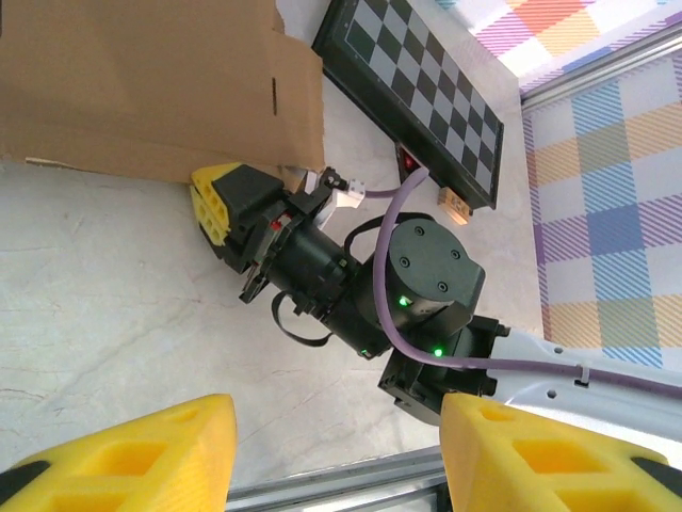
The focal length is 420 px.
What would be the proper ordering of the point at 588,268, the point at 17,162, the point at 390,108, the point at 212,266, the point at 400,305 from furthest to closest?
the point at 588,268
the point at 390,108
the point at 212,266
the point at 17,162
the point at 400,305

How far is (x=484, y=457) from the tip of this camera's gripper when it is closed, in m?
0.034

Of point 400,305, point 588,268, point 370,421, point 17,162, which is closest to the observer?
point 400,305

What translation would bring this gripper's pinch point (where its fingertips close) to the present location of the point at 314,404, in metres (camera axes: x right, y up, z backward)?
(-0.020, -0.108, -0.314)

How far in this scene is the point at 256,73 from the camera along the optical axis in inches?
15.43

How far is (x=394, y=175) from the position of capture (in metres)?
0.552

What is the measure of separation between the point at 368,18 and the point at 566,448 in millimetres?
537

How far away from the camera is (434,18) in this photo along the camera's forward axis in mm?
698

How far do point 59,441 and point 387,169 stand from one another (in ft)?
1.435

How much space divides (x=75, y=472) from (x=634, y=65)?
1064mm

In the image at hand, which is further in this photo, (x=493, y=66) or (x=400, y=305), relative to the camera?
(x=493, y=66)

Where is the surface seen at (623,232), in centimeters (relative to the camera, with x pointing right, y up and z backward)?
(54.4, 4.8, -78.0)

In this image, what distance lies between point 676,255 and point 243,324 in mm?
756

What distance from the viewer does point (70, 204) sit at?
0.295 m

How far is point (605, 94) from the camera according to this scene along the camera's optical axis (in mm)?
853

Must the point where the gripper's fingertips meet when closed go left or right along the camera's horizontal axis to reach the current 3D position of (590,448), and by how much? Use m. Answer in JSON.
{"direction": "right", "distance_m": 0.040}

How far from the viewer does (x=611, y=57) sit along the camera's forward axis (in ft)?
2.723

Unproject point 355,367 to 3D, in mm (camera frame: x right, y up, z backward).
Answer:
(22, -118, -451)

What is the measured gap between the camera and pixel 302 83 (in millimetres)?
433

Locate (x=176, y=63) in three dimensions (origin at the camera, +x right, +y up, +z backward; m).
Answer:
(-0.130, 0.159, -0.341)

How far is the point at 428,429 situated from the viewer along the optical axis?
51.7cm

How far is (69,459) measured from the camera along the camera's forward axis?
2.50 inches

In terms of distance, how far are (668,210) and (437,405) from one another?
70.9 cm

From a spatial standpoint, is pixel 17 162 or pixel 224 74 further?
pixel 224 74

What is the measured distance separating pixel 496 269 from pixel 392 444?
0.358 metres

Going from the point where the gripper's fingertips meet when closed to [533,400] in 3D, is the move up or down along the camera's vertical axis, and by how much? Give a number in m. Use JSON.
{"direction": "down", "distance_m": 0.056}

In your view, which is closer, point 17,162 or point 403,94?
point 17,162
